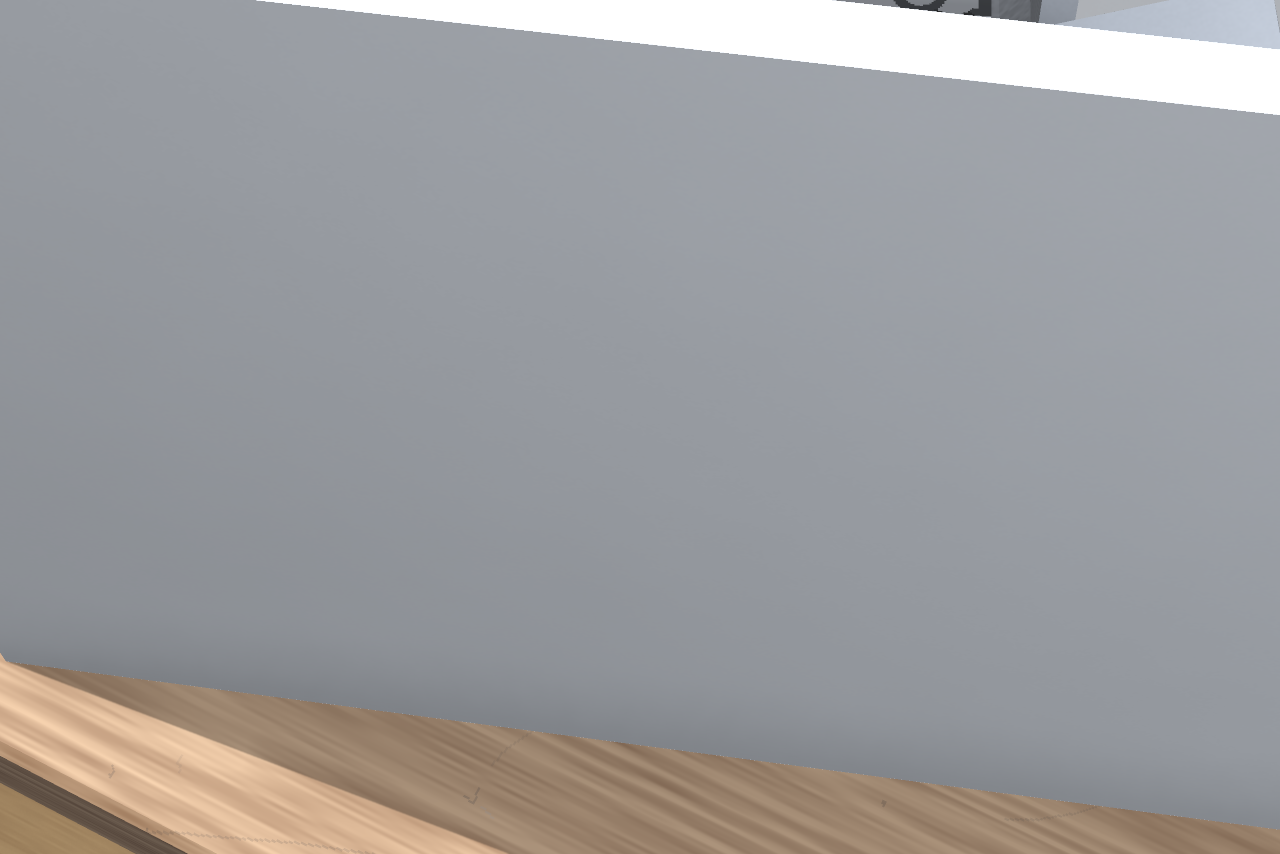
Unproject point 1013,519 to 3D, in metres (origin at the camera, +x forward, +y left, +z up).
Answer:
(0.348, -0.051, -0.013)

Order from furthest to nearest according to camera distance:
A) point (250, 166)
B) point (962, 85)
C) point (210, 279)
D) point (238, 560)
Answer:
point (238, 560), point (210, 279), point (250, 166), point (962, 85)

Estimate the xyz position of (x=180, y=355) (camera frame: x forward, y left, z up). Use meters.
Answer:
(0.339, 0.061, 0.010)

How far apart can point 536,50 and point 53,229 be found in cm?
8.0

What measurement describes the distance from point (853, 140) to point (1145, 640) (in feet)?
0.452

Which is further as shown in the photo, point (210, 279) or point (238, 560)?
point (238, 560)

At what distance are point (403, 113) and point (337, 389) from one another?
0.238 feet

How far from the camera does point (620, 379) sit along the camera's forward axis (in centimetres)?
32.7

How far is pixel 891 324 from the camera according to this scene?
0.304 meters

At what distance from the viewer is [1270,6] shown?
1.252 ft

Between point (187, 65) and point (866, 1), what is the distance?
118 mm

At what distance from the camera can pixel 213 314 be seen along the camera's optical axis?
32.7 cm

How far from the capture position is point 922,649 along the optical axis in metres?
0.396

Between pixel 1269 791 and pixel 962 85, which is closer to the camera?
pixel 962 85

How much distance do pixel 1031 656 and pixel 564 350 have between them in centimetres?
10.9

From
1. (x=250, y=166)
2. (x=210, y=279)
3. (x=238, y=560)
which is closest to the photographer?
(x=250, y=166)

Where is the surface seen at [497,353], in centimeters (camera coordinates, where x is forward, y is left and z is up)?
(32.5, 1.8, 0.9)

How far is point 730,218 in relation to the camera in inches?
11.30

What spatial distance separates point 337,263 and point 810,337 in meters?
0.058

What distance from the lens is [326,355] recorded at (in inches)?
13.11

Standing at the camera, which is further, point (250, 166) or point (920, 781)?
point (920, 781)

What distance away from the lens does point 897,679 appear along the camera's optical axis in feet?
1.342

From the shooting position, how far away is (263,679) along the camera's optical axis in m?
0.453
